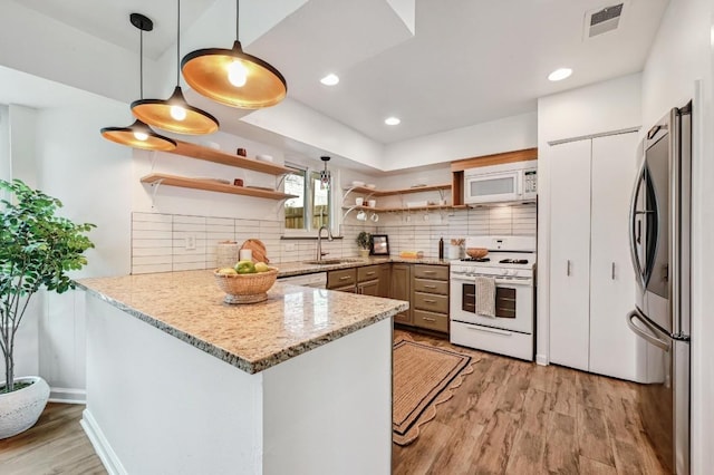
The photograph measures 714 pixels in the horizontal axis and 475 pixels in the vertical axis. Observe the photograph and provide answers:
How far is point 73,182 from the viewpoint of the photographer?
2285 millimetres

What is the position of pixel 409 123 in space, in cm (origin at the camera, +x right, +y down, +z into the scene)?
(62, -134, 352)

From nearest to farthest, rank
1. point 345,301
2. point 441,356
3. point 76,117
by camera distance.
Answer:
point 345,301
point 76,117
point 441,356

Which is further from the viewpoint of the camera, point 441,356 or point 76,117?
point 441,356

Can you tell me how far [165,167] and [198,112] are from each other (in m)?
1.34

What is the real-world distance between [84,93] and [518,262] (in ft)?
12.8

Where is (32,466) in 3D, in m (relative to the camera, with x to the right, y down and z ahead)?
(-1.76, 1.24, 1.62)

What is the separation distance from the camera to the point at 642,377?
178 cm

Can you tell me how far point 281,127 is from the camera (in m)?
2.80

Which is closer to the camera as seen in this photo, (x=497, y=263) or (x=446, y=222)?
(x=497, y=263)

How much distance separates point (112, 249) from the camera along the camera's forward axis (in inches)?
87.6

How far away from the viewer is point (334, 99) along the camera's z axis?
2922 millimetres

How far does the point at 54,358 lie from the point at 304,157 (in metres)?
2.87

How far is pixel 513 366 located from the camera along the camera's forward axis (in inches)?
108

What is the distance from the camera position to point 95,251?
7.39 ft

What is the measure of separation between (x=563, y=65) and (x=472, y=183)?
4.60ft

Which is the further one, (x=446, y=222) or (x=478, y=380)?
(x=446, y=222)

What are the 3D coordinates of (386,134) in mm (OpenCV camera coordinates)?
(385, -1343, 3895)

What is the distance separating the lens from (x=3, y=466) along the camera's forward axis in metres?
1.63

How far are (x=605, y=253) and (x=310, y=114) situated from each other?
2.99 meters

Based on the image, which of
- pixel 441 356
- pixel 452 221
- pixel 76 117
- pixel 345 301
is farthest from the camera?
pixel 452 221

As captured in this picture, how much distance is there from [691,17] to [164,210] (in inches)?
134

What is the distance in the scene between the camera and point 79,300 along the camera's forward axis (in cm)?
229
